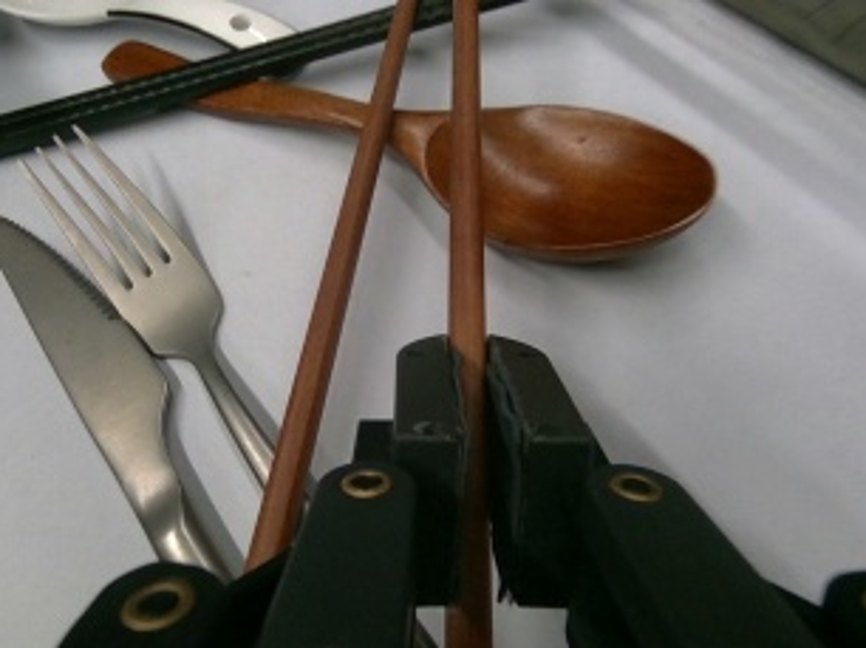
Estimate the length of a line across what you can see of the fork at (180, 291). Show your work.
True size: about 2.3 cm
Endpoints: (133, 329), (206, 271)
Size in the image = sqrt((206 - 133)^2 + (329 - 271)^2) = 93 px
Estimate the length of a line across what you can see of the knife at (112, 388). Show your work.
True size: about 2.0 cm
Endpoints: (78, 407), (155, 365)
Size in the image = sqrt((155 - 78)^2 + (407 - 365)^2) = 88 px
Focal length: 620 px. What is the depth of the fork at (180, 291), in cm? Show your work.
Depth = focal length * true size / size in the image = 620 * 2.3 / 93 = 15.3 cm
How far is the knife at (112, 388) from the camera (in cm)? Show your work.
Depth = focal length * true size / size in the image = 620 * 2.0 / 88 = 14.1 cm
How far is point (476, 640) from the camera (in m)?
0.08
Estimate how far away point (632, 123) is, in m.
0.14
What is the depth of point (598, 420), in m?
0.12
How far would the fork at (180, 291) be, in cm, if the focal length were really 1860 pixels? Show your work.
Depth = focal length * true size / size in the image = 1860 * 2.3 / 93 = 46.0 cm
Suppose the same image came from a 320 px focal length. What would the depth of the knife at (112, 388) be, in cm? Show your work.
Depth = focal length * true size / size in the image = 320 * 2.0 / 88 = 7.3 cm
